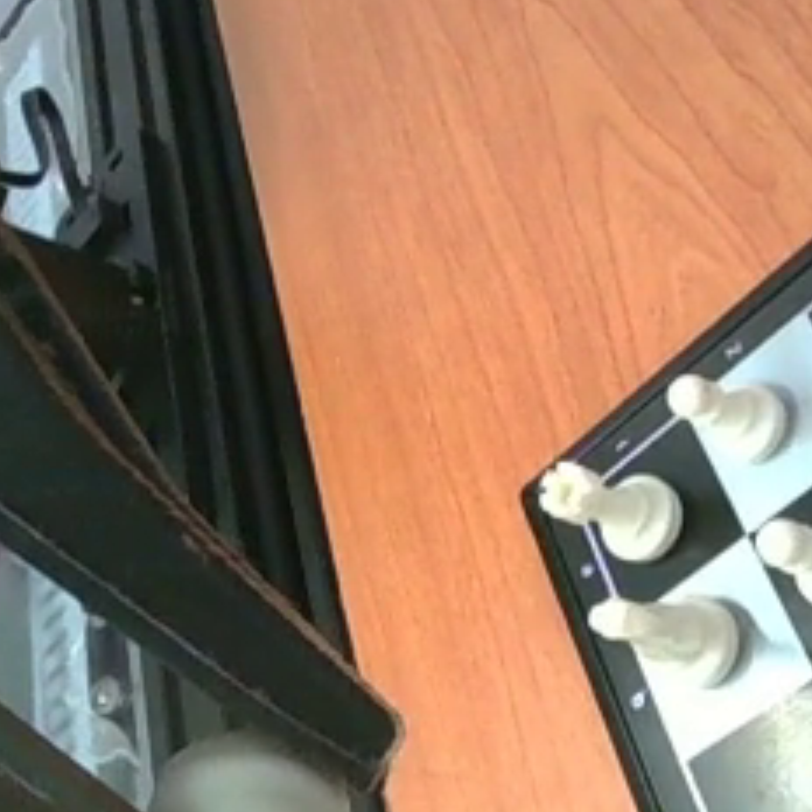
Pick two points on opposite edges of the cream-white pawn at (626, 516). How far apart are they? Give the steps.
Real size: about 2.9 cm
Edge pixels: (541, 502), (679, 525)
Size in pixels = sqrt((679 - 541)^2 + (525 - 502)^2) = 140 px
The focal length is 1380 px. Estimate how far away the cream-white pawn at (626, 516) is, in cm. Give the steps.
Distance from the camera = focal length * real size / size in pixels = 1380 * 2.9 / 140 = 28.6 cm
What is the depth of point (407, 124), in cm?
41.8
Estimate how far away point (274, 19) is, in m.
0.50
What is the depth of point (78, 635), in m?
0.49
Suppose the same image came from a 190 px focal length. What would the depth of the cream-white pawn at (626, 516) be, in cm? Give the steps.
Distance from the camera = focal length * real size / size in pixels = 190 * 2.9 / 140 = 3.9 cm
